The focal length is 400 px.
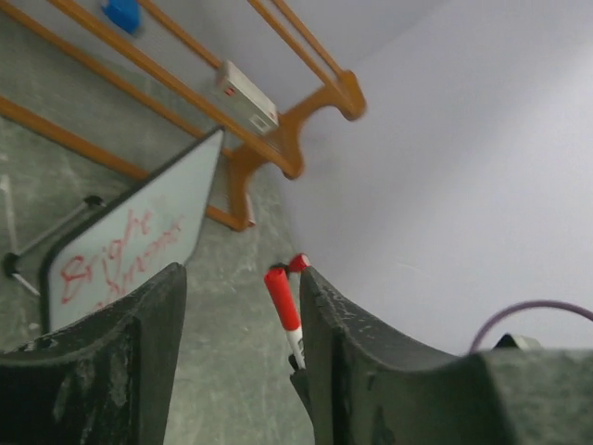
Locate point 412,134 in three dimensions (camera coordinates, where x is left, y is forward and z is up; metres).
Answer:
(-0.239, 0.859, 0.182)

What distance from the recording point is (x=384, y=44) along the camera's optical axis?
89.8cm

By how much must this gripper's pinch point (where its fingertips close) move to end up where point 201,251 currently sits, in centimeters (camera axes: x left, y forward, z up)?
(13.6, 49.3, -2.9)

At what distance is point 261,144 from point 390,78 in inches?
16.36

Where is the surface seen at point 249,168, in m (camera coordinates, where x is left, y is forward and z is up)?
(0.092, 0.768, 0.104)

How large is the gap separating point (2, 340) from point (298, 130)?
0.549 metres

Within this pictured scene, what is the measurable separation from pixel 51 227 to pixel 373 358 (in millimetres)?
476

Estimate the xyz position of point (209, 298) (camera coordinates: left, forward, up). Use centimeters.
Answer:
(13.5, 60.9, -11.7)

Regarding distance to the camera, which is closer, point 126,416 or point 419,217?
point 126,416

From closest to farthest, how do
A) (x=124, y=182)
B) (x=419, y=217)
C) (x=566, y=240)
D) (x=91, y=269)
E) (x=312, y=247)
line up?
(x=91, y=269) < (x=124, y=182) < (x=566, y=240) < (x=419, y=217) < (x=312, y=247)

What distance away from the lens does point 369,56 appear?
0.917m

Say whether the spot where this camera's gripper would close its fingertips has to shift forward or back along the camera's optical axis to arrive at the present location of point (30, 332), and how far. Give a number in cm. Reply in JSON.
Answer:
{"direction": "forward", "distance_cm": 22.4}

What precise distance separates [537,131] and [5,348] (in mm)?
852

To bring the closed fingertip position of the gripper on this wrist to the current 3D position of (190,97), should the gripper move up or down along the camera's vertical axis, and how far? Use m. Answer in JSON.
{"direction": "up", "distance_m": 0.183}

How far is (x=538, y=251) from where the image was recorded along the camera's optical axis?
730mm

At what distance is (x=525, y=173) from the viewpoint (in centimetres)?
75.0

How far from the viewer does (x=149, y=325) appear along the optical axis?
0.306ft

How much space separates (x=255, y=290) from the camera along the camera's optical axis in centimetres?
71.7

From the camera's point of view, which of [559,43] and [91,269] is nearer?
[91,269]

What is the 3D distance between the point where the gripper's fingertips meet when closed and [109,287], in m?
0.239

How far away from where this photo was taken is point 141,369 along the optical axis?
0.087 m

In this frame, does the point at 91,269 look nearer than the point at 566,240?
Yes

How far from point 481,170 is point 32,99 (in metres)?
0.755

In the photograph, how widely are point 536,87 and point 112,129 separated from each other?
736mm

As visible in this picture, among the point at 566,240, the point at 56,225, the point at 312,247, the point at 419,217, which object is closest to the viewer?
the point at 56,225

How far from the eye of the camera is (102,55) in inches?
25.01

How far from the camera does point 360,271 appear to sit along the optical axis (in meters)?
0.888
